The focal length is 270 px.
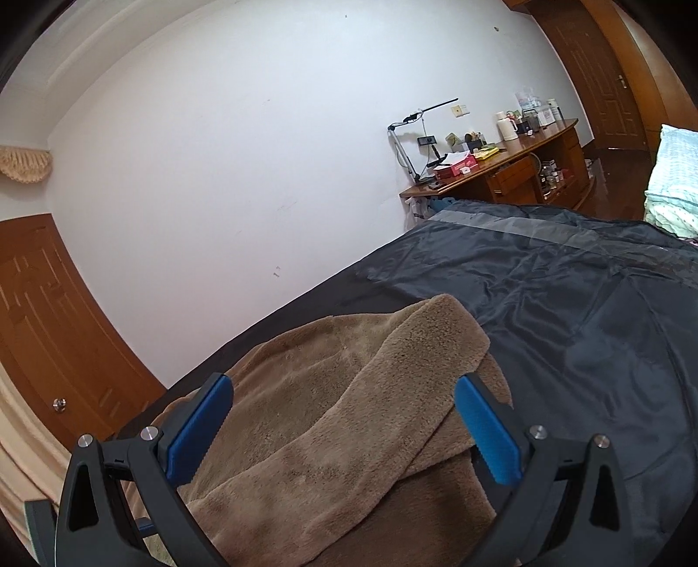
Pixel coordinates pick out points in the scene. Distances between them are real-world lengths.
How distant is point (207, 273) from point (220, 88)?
3.798 feet

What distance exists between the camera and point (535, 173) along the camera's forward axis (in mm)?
1176

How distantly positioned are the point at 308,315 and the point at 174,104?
1632mm

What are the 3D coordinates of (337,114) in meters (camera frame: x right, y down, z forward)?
(-0.044, -1.092, 1.319)

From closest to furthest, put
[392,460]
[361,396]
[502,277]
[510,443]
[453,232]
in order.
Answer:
1. [510,443]
2. [392,460]
3. [361,396]
4. [502,277]
5. [453,232]

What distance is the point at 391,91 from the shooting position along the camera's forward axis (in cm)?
132.1

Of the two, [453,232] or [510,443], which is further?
[453,232]

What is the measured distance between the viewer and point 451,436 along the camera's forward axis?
0.152 meters

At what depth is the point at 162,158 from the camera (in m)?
1.144

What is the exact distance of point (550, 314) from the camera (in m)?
0.201

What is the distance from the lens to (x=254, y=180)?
4.427 feet

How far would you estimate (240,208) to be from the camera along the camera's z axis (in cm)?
138.1

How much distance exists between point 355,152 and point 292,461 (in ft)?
5.239

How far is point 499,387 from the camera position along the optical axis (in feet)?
0.516

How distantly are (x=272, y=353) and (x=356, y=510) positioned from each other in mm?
273

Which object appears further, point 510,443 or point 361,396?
point 361,396

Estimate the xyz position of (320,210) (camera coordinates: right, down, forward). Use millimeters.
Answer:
(-145, -515, 1498)
